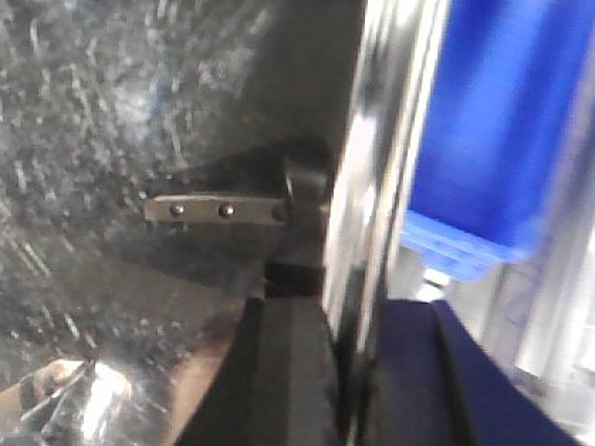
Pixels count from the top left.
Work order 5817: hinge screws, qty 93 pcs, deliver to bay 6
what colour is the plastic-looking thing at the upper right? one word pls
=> Blue
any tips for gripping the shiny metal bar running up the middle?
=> Grip firmly, it may be slippery
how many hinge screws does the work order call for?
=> It calls for 93 pcs.
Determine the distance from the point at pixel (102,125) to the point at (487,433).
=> 4.4 inches.
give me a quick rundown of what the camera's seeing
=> A shiny metal bar runs up the middle of the view, with a dark, glossy, reflective surface and a small metal strip to its left. A blue plastic-looking object sits at the upper right. Dark gripper-like shapes show at the bottom, and the picture is fairly blurry.
